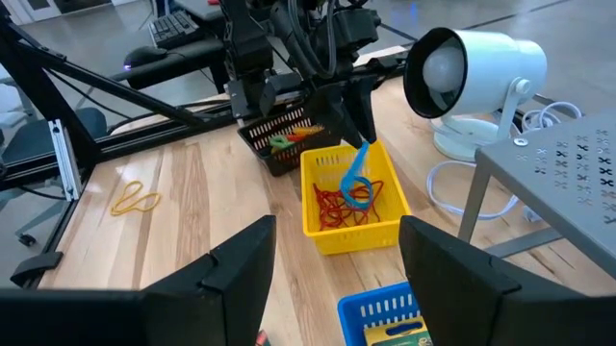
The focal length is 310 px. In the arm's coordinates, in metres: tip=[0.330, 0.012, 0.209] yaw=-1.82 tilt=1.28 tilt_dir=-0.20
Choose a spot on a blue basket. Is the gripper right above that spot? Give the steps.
Blue basket: pixel (386, 306)
Spot straight below the gripper: below the image
Error right in the image: about 0.026 m
Error up in the image: about 0.069 m
Image right, in the arm's axes = (cos(yaw), sin(yaw)) = (cos(-1.82), sin(-1.82)) = (-0.247, -0.969)
Image up, in the arm's axes = (-sin(yaw), cos(yaw)) = (0.969, -0.247)
Move = error right * image right + error up * image up = 0.026 * (-0.247, -0.969) + 0.069 * (0.969, -0.247) = (0.060, -0.042) m
Target = tip + move = (0.330, 0.012) + (0.060, -0.042) = (0.390, -0.030) m
Distance to move = sqrt(0.060^2 + (-0.042)^2) = 0.073 m
Lined up (within 0.02 m)? 0.073 >= 0.02, so no
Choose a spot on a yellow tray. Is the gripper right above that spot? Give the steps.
Yellow tray: pixel (325, 162)
Spot straight below the gripper: below the image
Error right in the image: about -0.017 m
Error up in the image: about 0.291 m
Image right, in the arm's axes = (cos(yaw), sin(yaw)) = (cos(-1.82), sin(-1.82)) = (-0.247, -0.969)
Image up, in the arm's axes = (-sin(yaw), cos(yaw)) = (0.969, -0.247)
Move = error right * image right + error up * image up = -0.017 * (-0.247, -0.969) + 0.291 * (0.969, -0.247) = (0.286, -0.055) m
Target = tip + move = (0.330, 0.012) + (0.286, -0.055) = (0.616, -0.043) m
Distance to move = sqrt(0.286^2 + (-0.055)^2) = 0.291 m
Lined up (within 0.02 m)? 0.291 >= 0.02, so no
